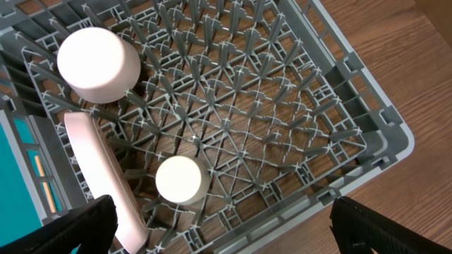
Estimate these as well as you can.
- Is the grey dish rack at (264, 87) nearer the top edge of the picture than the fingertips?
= yes
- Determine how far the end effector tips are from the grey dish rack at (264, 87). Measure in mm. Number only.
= 353
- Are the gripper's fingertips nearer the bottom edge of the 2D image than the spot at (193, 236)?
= no
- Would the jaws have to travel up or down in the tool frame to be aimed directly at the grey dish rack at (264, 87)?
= down
